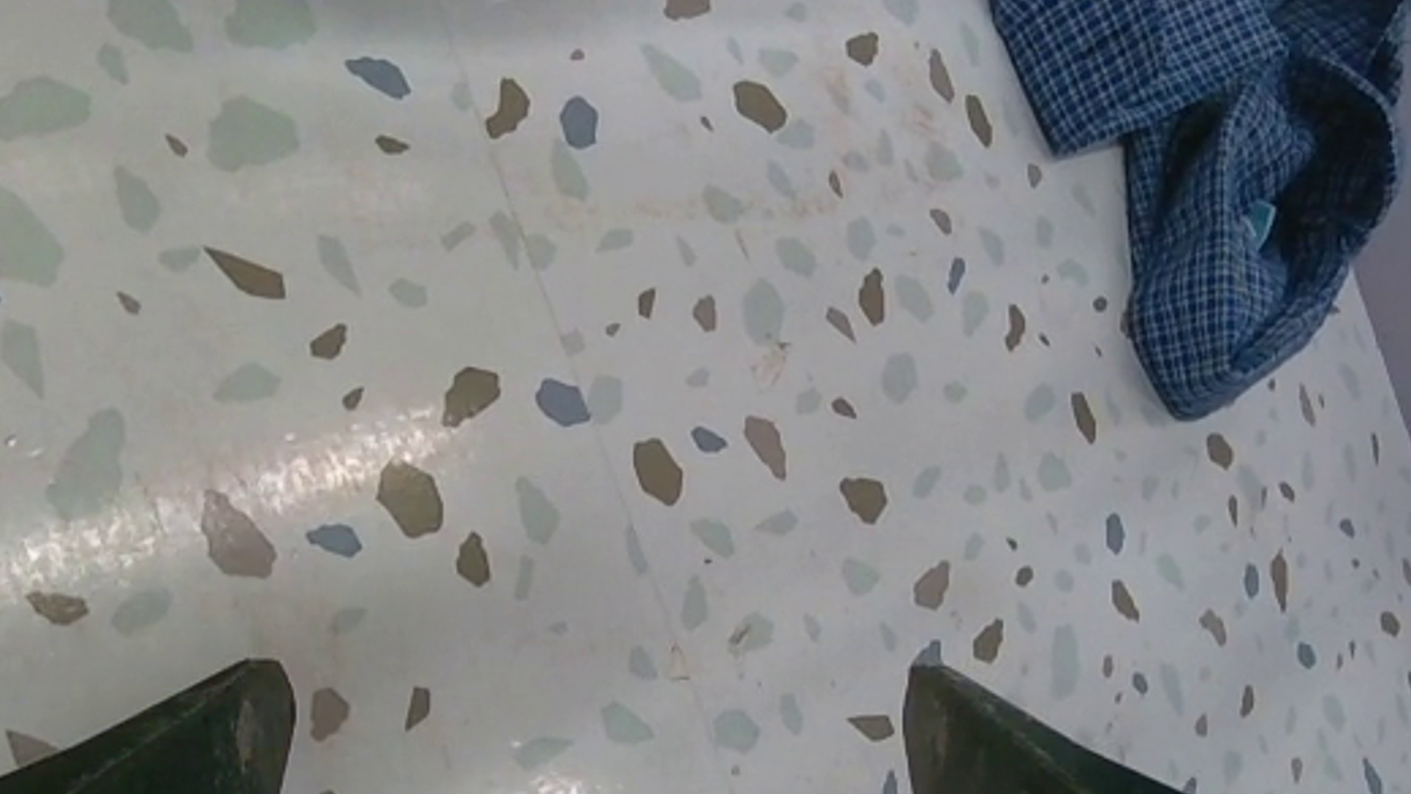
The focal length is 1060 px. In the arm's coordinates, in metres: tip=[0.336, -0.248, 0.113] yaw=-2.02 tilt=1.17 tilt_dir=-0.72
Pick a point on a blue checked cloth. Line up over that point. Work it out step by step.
Blue checked cloth: pixel (1200, 12)
Spot straight below the gripper: (360, 723)
Offset right in the image ≈ 0.314 m
Offset up in the image ≈ 0.295 m
Image right, in the arm's axes = (cos(yaw), sin(yaw)) = (cos(-2.02), sin(-2.02)) = (-0.434, -0.901)
Image up, in the arm's axes = (-sin(yaw), cos(yaw)) = (0.901, -0.434)
Move = offset right * image right + offset up * image up = 0.314 * (-0.434, -0.901) + 0.295 * (0.901, -0.434) = (0.130, -0.411) m
New position = tip + move = (0.336, -0.248) + (0.130, -0.411) = (0.466, -0.659) m
Length of the move = sqrt(0.130^2 + (-0.411)^2) = 0.431 m
Lined up before moving (within 0.02 m)? 0.431 >= 0.02, so no
